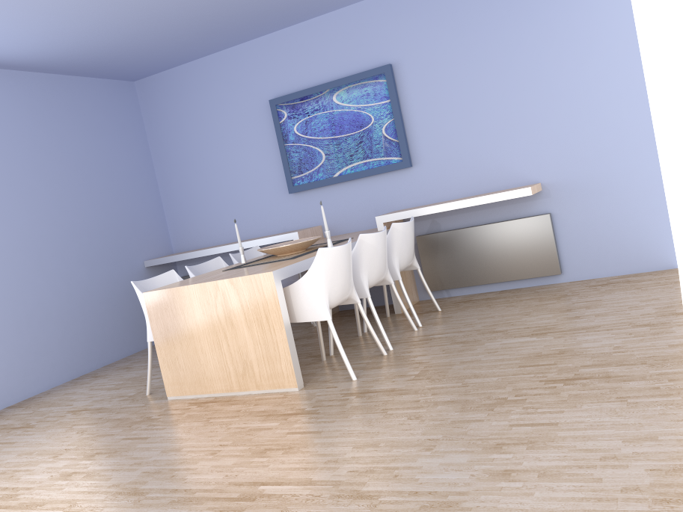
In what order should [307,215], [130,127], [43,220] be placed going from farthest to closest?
[130,127] → [307,215] → [43,220]

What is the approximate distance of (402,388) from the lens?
11.5ft

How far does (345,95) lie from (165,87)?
82.1 inches

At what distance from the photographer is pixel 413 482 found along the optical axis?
2.39 meters

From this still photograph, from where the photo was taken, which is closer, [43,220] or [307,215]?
[43,220]

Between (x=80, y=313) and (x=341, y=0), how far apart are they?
3.57 meters

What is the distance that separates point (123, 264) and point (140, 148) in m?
1.29

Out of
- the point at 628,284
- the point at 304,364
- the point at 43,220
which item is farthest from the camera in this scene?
the point at 43,220

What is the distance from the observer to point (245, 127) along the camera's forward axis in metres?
6.48

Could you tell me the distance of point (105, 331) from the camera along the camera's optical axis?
6.16m

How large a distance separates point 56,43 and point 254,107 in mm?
1846

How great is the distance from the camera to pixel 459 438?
2.69 meters

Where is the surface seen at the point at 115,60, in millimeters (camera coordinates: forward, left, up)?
(6018, 2050, 1779)

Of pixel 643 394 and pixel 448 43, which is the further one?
pixel 448 43

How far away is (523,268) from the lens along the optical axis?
546cm

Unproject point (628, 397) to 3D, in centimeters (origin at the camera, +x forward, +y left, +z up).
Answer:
(274, -118, -58)

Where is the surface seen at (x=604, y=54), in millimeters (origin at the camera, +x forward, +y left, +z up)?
(4996, -2004, 1537)

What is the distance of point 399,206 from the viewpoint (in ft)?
19.4

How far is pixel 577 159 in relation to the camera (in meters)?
5.21

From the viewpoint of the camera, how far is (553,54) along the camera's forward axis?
515 centimetres

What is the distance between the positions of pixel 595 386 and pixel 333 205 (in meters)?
3.64

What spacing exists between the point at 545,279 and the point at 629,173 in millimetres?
1066

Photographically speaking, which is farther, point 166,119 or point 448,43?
point 166,119
